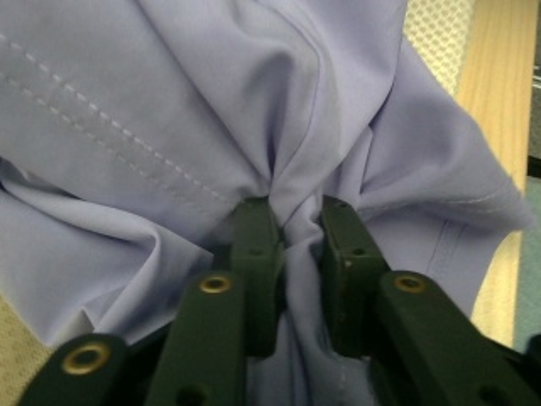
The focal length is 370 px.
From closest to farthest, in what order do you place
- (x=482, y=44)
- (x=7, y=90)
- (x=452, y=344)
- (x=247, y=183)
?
(x=452, y=344) < (x=7, y=90) < (x=247, y=183) < (x=482, y=44)

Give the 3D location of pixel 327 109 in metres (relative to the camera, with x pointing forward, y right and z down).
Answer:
(0.094, 0.014, -0.024)

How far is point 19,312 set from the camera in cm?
8.8

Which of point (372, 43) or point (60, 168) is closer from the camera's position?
point (60, 168)

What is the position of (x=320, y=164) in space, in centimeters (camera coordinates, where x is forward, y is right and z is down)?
(9.7, 1.3, -1.0)

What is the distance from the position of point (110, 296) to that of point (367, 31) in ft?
0.340

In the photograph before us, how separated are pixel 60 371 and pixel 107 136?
5.4 centimetres

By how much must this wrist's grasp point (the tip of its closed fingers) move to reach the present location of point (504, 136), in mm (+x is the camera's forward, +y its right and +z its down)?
(47, 95, -36)

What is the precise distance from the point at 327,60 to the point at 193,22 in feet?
0.116

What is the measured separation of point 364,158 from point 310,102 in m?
0.027

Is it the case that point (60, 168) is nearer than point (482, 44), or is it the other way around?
point (60, 168)

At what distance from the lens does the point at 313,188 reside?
99mm

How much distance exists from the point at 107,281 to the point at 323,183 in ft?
0.216

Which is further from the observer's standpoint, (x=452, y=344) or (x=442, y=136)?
(x=442, y=136)

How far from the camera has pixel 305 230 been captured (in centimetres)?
9.5

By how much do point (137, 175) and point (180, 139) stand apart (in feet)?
0.046

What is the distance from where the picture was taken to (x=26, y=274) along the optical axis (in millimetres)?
88

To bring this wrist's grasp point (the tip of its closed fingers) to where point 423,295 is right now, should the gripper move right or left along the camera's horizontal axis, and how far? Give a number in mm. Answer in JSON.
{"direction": "right", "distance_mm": 22}

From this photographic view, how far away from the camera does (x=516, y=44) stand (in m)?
0.183

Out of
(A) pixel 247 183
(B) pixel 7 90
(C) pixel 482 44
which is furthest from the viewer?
(C) pixel 482 44

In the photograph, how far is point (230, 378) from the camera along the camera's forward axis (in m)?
0.049

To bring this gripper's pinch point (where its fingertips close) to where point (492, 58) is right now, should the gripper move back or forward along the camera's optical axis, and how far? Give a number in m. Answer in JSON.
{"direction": "forward", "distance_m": 0.064}

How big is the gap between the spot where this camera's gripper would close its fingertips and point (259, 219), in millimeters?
25

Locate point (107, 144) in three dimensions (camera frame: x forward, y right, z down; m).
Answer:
(0.088, -0.040, -0.014)

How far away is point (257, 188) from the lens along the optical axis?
0.335ft

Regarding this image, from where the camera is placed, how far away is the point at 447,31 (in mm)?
176

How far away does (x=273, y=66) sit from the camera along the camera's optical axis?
90 mm
